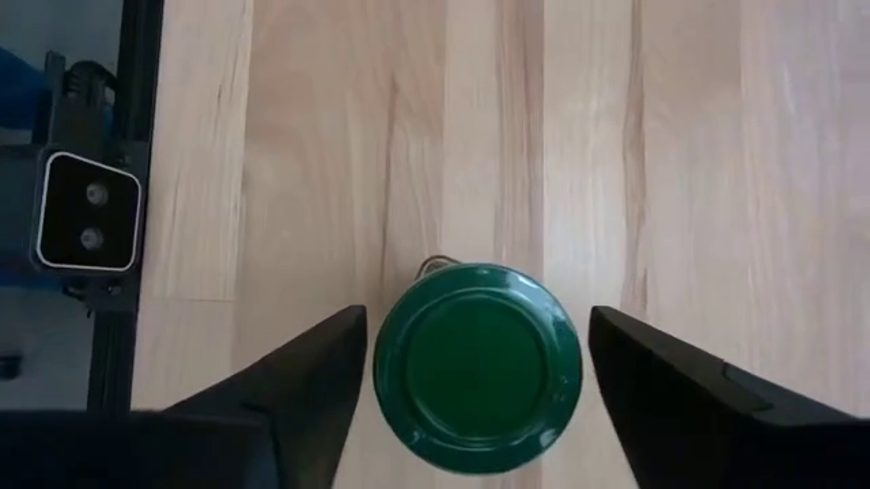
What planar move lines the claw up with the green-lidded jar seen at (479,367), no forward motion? 2 mm left; 1 mm down
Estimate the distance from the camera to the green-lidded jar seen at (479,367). ~93 mm
